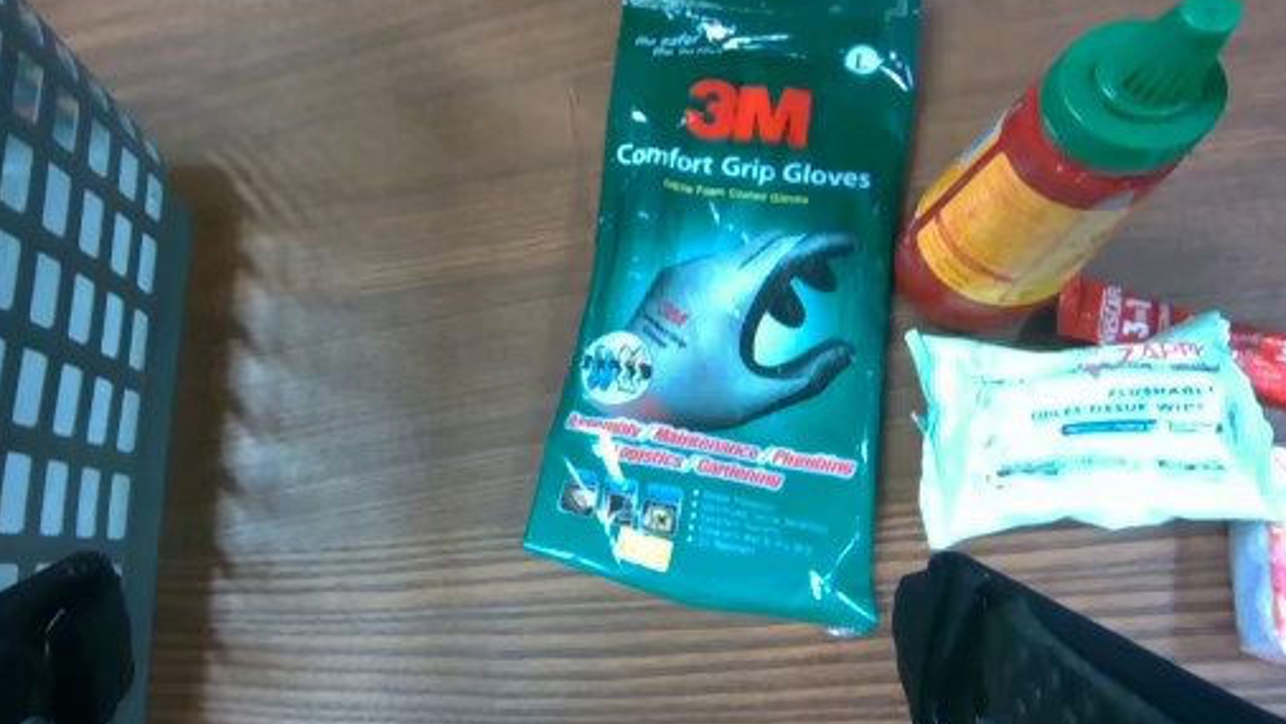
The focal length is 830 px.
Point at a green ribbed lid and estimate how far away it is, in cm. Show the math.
Location: (1137, 90)
Edges: (1126, 22), (1178, 158)
Size in pixels = √((1178 - 1126)² + (158 - 22)²) = 146 px
True size ≈ 3.8 cm
Depth = focal length · true size / size in pixels = 830 · 3.8 / 146 = 21.6 cm
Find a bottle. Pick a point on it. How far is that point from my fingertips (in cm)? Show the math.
Where the fingertips would meet: pixel (518, 596), depth ≈ 9.5 cm
Bottle: pixel (1017, 214), depth ≈ 26.0 cm
Ahead = object depth - fingertip depth = 26.0 - 9.5 = 16.5 cm
Right of the fingertips ≈ 15.7 cm
Down from the fingertips ≈ -6.2 cm
Total distance = √(ahead² + right² + down²) = √(16.5² + 15.7² + (-6.2)²) = 23.6 cm
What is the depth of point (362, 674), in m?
0.353
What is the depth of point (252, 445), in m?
0.394
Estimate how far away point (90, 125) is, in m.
0.339
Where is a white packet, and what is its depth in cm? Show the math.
Location: (1114, 438)
Edges: (1100, 346), (1113, 526)
Size in pixels = √((1113 - 1100)² + (526 - 346)²) = 180 px
True size ≈ 6.6 cm
Depth = focal length · true size / size in pixels = 830 · 6.6 / 180 = 30.4 cm
